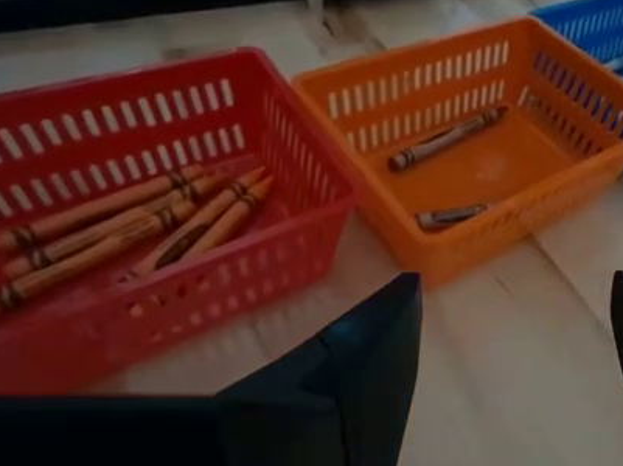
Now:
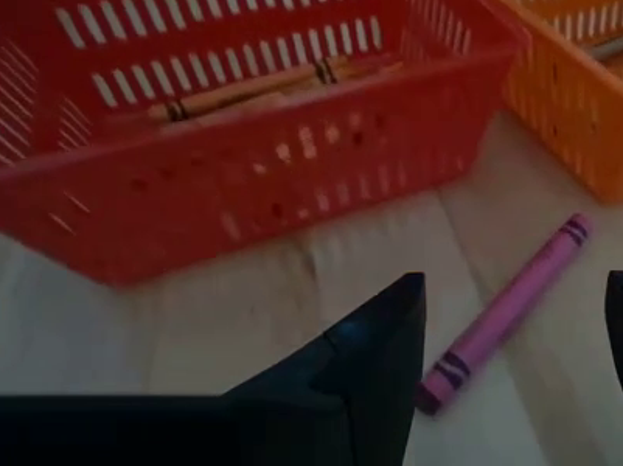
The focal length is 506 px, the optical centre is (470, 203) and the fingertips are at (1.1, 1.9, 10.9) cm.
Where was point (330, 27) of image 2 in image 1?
[193, 137]
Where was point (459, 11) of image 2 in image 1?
[309, 146]
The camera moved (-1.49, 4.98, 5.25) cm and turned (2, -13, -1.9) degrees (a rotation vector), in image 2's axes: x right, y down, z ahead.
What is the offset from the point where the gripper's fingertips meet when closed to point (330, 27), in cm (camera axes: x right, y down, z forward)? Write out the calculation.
In image 1: (193, 137)
Lens distortion: small
Without the rotation = (193, 137) rotated by (-2, 13, 1.9) degrees = (330, 153)
Shift in y = 153 - 27 = 126 px
Pixels from centre = 153 - 203 = -50 px
Depth = (focal length * move down - pixels from centre * move ahead) / shift = (506 * 4.98 - (-50) * 5.25) / 126 = (2519.88 - (-262.5)) / 126 = 2782.38 / 126 = 22.1 cm
Right of the camera = (x - centre x) * depth / focal length = (330 - 470) * 22.1 / 506 = -6.1 cm
Down from the camera = (y - centre y) * depth / focal length = (27 - 203) * 22.1 / 506 = -7.7 cm
From the fingertips = (right, down, depth) - fingertips = (-6.1, -7.7, 22.1) - (1.1, 1.9, 10.9) = (-7.2, -9.6, 11.2) cm
Between the fingers? no
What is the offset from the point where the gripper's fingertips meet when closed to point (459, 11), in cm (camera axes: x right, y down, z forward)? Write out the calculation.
In image 1: (309, 146)
Lens distortion: small
Without the rotation = (309, 146) rotated by (-2, 13, 1.9) degrees = (431, 163)
Shift in y = 163 - 11 = 152 px
Pixels from centre = 163 - 203 = -40 px
Depth = (focal length * move down - pixels from centre * move ahead) / shift = (506 * 4.98 - (-40) * 5.25) / 152 = (2519.88 - (-210)) / 152 = 2729.88 / 152 = 18.0 cm
Right of the camera = (x - centre x) * depth / focal length = (459 - 470) * 18.0 / 506 = -0.4 cm
Down from the camera = (y - centre y) * depth / focal length = (11 - 203) * 18.0 / 506 = -6.8 cm
From the fingertips = (right, down, depth) - fingertips = (-0.4, -6.8, 18.0) - (1.1, 1.9, 10.9) = (-1.5, -8.7, 7.1) cm
Between the fingers? no
